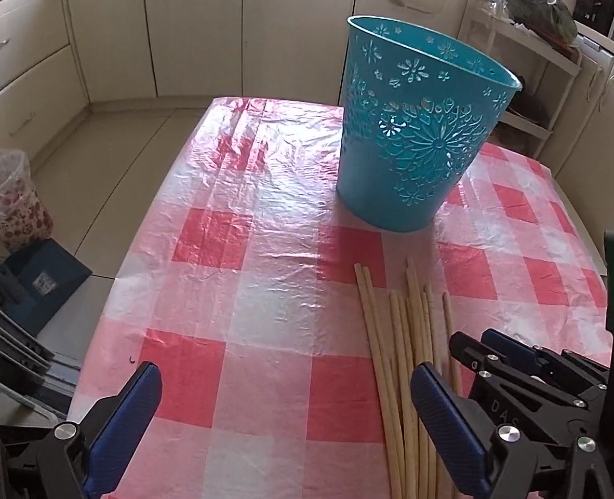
From where the picture was taken, the teal cut-out bucket at (416, 131) is about 192 millimetres away.
Ranking the spot at pixel (294, 196) and the spot at pixel (76, 143) by depth, the farther comes out as the spot at pixel (76, 143).
Between the spot at pixel (76, 143) and the teal cut-out bucket at (416, 131), the distance is 1367 millimetres.
